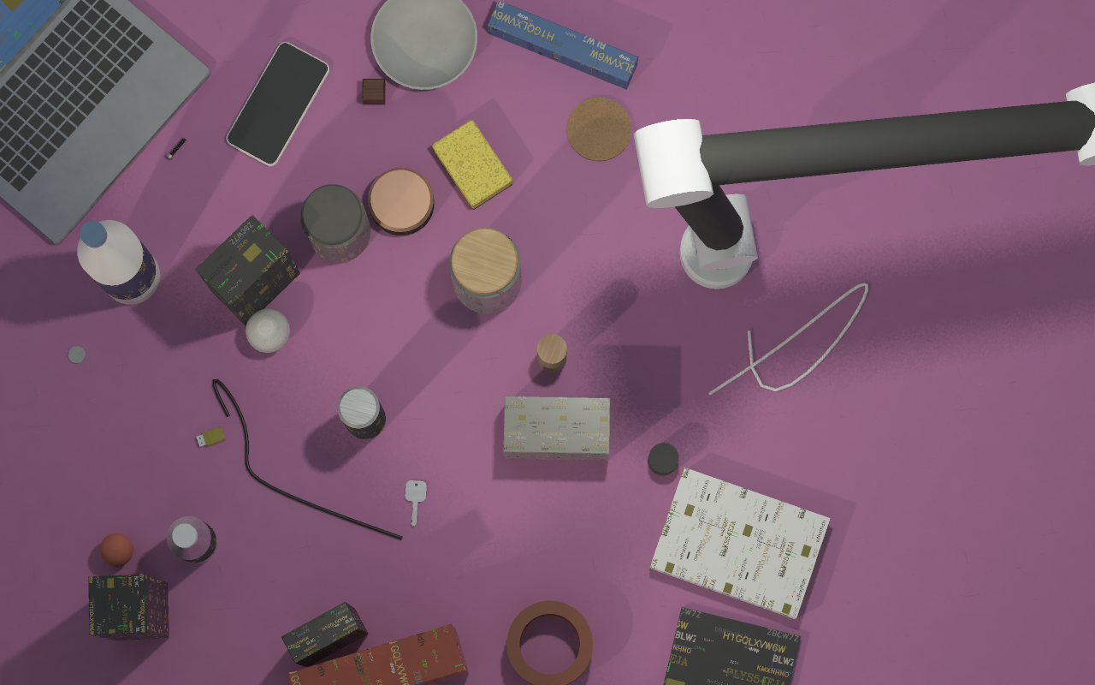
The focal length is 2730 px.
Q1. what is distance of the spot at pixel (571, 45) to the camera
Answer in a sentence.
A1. The spot at pixel (571, 45) is at a depth of 3.55 m.

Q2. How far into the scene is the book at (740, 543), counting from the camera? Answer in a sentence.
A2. The distance from the camera to the book at (740, 543) comes out to 3.47 m.

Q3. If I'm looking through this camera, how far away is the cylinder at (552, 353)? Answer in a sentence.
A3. The camera sees the cylinder at (552, 353) at a depth of 3.45 m.

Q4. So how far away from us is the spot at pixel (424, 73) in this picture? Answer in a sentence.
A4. The distance from the camera to the spot at pixel (424, 73) comes out to 3.58 m.

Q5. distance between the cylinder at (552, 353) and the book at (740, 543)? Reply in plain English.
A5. Straight-line distance, the cylinder at (552, 353) to the book at (740, 543): 0.34 m.

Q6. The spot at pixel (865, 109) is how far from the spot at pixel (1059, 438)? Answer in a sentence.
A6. The estimated distance from the spot at pixel (865, 109) to the spot at pixel (1059, 438) is 0.50 m.

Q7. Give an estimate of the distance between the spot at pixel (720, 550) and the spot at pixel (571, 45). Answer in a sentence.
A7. The segment joining the spot at pixel (720, 550) and the spot at pixel (571, 45) has a length of 0.68 m.

